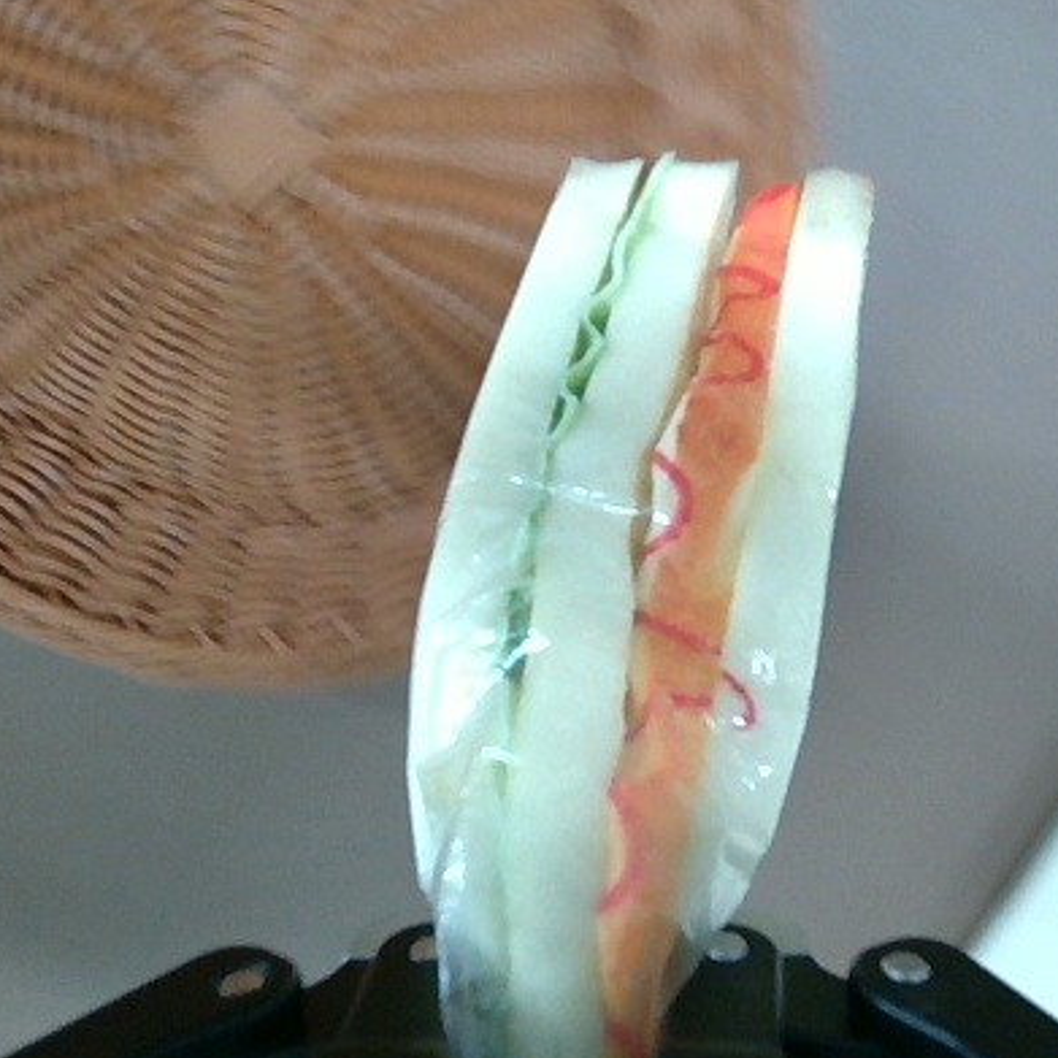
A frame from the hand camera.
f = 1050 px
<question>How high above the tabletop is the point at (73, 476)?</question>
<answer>It's 1.9 cm up.</answer>
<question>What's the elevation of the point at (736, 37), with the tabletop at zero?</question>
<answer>Its height is 4.2 cm.</answer>
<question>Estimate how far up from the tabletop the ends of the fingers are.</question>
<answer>The drop is 17.9 cm.</answer>
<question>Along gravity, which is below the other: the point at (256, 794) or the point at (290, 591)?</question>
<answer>The point at (256, 794) is lower.</answer>
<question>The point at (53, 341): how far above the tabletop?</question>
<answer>Its height is 1.5 cm.</answer>
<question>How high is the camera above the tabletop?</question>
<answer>It's 32.0 cm up.</answer>
